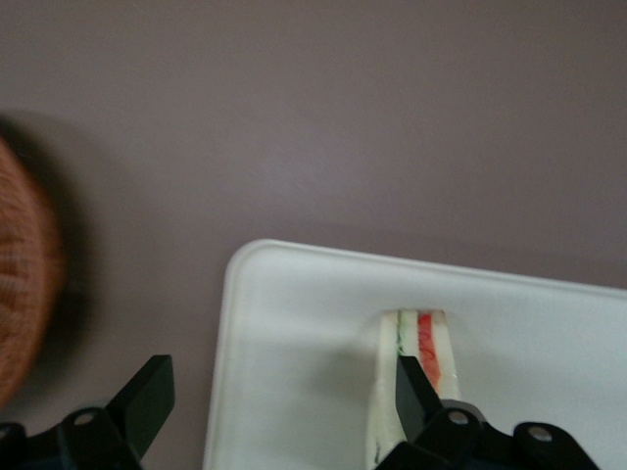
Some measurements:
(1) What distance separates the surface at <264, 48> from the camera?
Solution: Somewhere near 30.5 centimeters.
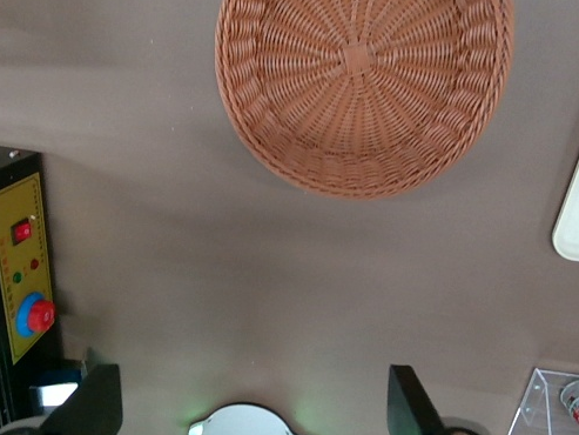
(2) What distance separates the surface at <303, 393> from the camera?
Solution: Somewhere near 69.0 centimeters.
